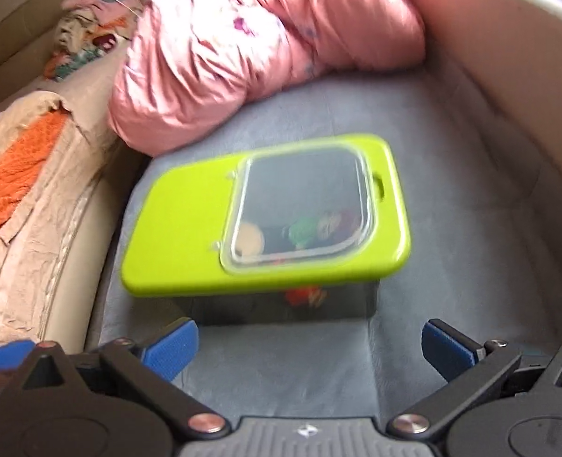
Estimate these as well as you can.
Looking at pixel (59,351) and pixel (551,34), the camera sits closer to pixel (59,351).
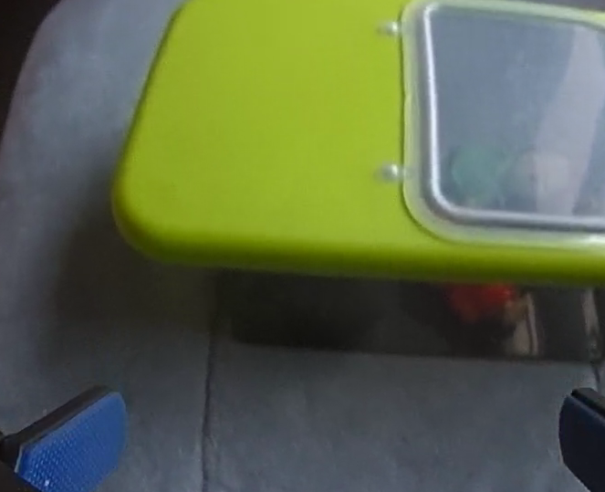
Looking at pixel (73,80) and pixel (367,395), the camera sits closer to pixel (367,395).
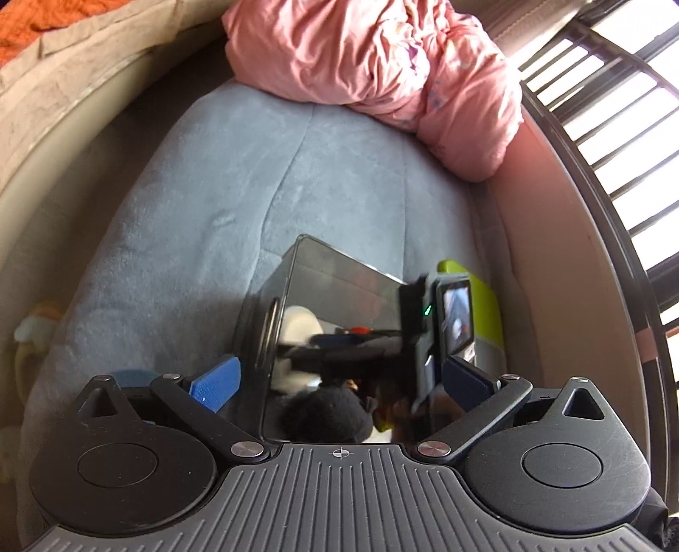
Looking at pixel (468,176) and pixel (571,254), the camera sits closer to pixel (571,254).
